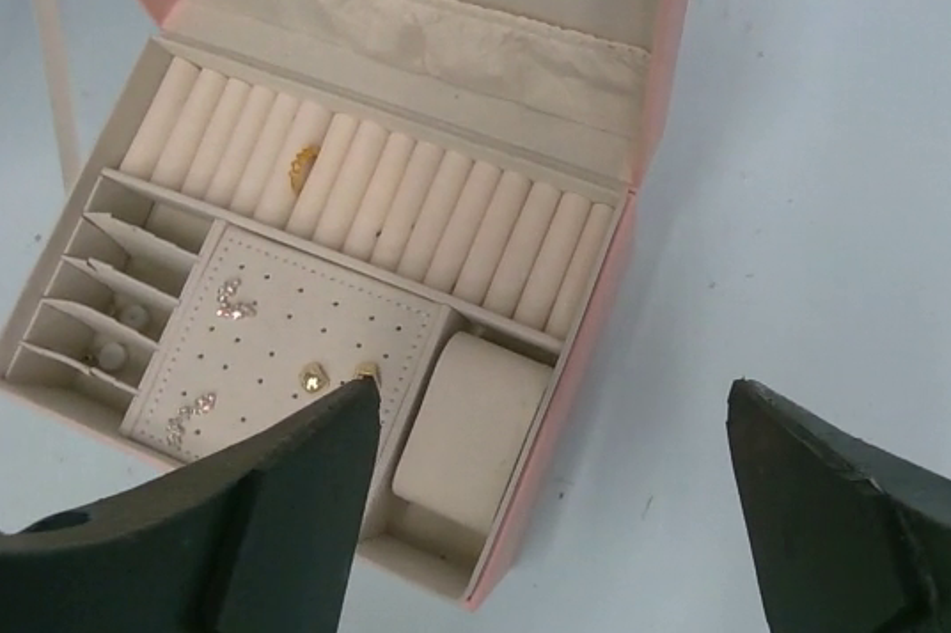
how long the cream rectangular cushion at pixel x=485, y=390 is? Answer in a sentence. Taking its longest dimension, the cream rectangular cushion at pixel x=485, y=390 measures about 6.8 cm.
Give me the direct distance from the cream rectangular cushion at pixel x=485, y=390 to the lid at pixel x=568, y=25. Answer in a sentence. Taking depth into account, the cream rectangular cushion at pixel x=485, y=390 and the lid at pixel x=568, y=25 are 13.2 cm apart.
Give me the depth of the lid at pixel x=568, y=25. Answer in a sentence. The camera sees the lid at pixel x=568, y=25 at a depth of 22.9 cm.
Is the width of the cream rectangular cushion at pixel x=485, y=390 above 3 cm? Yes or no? Yes.
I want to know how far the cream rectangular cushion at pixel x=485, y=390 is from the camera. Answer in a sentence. The cream rectangular cushion at pixel x=485, y=390 lies at roughly 26.1 cm from the camera.
